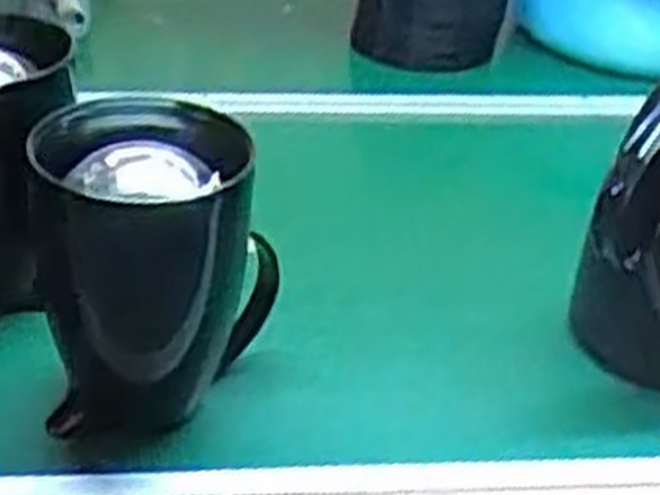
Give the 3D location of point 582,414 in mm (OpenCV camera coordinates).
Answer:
(176, 117, 849)

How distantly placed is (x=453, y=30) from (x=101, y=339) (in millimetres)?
787

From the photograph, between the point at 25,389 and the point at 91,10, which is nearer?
the point at 25,389

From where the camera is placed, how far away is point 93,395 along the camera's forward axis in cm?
76.5

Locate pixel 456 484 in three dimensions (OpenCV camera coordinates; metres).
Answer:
(0.079, 0.148, 0.753)

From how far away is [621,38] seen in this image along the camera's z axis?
1.505 m

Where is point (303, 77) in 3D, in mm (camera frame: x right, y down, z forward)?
(-33, -207, 1476)

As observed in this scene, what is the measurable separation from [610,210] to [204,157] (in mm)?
264

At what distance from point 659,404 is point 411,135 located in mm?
385

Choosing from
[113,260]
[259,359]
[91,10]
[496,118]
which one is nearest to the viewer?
[113,260]

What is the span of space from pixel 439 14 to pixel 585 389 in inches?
25.37

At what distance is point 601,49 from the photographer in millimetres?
1512

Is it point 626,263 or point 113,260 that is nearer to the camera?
point 113,260

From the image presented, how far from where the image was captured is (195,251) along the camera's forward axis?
27.89 inches

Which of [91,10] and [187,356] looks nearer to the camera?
[187,356]

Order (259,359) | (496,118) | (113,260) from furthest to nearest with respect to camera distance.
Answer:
(496,118) > (259,359) > (113,260)

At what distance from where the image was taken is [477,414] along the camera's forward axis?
0.846m

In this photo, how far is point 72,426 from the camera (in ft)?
2.511

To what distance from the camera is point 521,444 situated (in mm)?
827

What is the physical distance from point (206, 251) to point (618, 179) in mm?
268

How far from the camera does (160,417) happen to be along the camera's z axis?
30.40 inches

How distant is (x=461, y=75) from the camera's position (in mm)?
1464

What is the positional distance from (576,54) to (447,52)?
0.595ft
